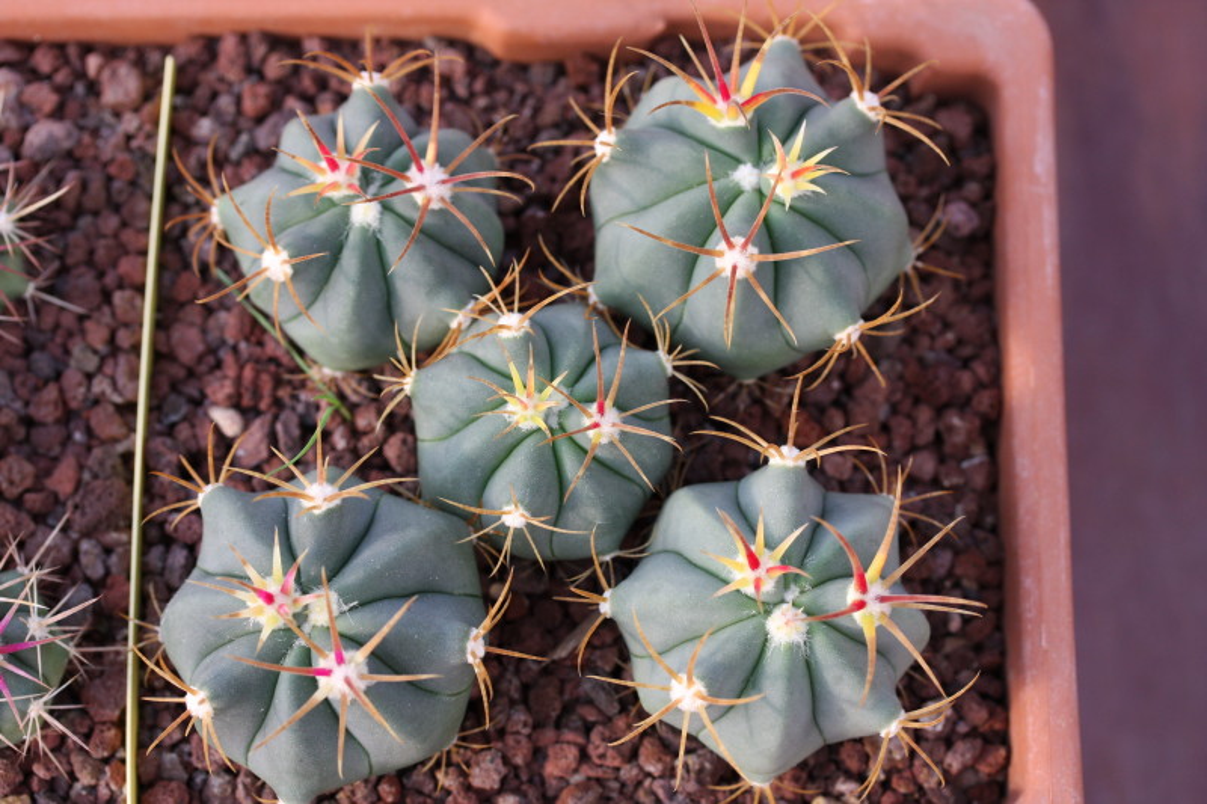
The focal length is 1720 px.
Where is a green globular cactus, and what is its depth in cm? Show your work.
Position in the image: (774, 614)
Endpoints: (578, 593), (952, 699)
Apparent size = √((952 - 578)² + (699 - 593)²) = 389 px
True size ≈ 6.0 cm
Distance from the camera = focal length × true size / apparent size = 1720 × 6.0 / 389 = 26.5 cm
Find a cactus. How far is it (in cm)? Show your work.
Position in the image: (747, 205)
Endpoints: (581, 115), (883, 290)
Apparent size = √((883 - 581)² + (290 - 115)²) = 349 px
True size ≈ 5.6 cm
Distance from the camera = focal length × true size / apparent size = 1720 × 5.6 / 349 = 27.6 cm
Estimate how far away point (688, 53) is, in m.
0.329
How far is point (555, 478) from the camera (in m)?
0.270
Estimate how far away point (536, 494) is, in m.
0.269
